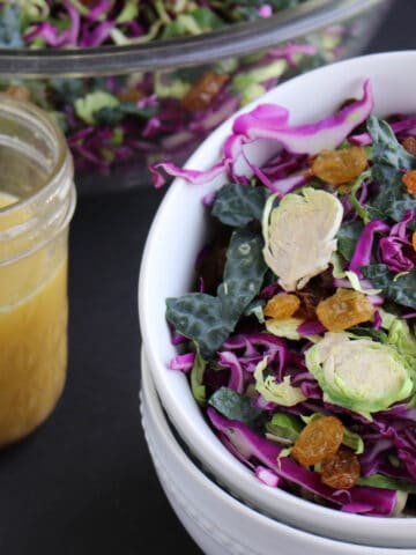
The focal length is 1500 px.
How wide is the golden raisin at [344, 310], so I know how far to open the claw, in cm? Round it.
1 centimetre
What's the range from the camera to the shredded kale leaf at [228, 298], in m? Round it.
0.42 metres
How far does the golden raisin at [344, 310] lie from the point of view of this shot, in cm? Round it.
41 centimetres
